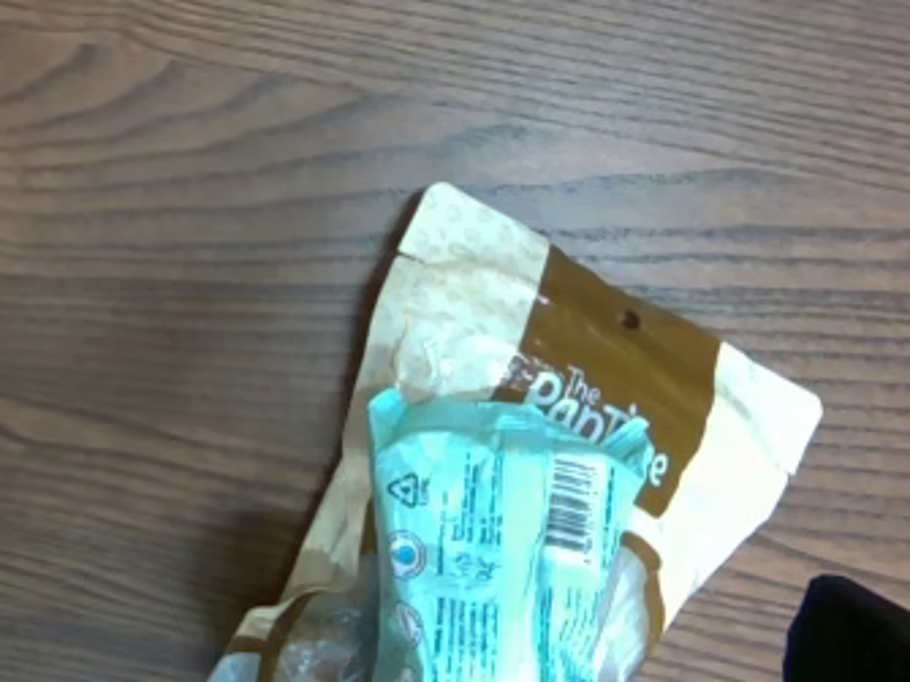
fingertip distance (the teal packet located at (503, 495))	0.155 metres.
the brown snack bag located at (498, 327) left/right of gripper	Right.
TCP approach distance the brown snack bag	0.162 metres.
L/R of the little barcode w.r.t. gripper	Right.
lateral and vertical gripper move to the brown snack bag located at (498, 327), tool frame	Right by 0.044 metres / down by 0.049 metres.
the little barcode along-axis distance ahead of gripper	0.129 metres.
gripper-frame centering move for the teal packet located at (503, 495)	Right by 0.043 metres / down by 0.082 metres.
